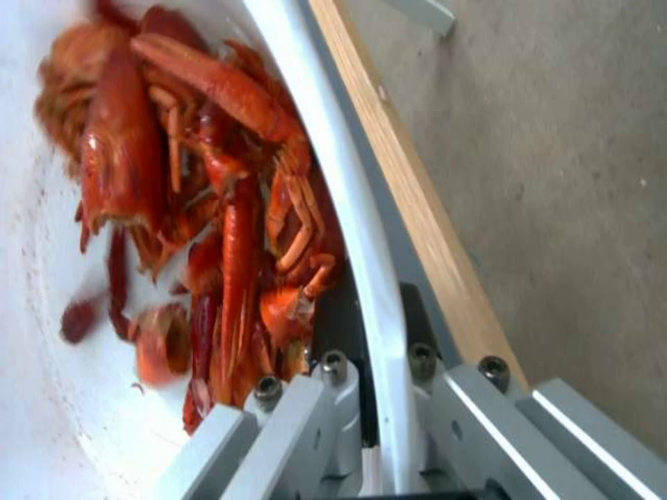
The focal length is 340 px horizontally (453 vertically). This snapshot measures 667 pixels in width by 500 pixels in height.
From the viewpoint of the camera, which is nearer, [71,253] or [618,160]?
[71,253]

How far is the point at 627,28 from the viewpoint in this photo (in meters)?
0.784

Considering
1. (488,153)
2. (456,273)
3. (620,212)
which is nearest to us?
(456,273)

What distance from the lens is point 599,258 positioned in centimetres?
78.0

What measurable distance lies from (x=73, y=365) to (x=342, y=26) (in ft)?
1.011

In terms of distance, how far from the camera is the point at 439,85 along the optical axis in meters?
1.119

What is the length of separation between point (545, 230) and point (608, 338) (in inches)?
9.06

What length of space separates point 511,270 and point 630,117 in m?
0.364

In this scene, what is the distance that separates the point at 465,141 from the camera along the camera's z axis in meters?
1.043

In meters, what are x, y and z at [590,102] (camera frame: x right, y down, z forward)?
(0.625, -0.273, 0.825)

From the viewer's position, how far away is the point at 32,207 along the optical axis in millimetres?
171

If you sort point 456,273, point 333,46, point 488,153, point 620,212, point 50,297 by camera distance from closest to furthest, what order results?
point 50,297
point 456,273
point 333,46
point 620,212
point 488,153

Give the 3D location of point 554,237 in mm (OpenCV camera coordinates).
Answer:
(556, -26, 853)

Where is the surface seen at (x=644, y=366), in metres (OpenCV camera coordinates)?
(0.645, 0.181, 0.704)

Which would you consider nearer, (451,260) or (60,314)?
(60,314)

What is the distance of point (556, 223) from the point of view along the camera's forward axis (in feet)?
2.801

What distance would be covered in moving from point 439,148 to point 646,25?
51.5 cm

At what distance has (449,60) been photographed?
3.601 feet

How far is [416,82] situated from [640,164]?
0.655 meters

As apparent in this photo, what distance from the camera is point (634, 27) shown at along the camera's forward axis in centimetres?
77.4

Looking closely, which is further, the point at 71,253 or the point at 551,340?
the point at 551,340

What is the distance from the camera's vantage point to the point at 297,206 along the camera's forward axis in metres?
0.126

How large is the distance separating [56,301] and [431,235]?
0.767 ft
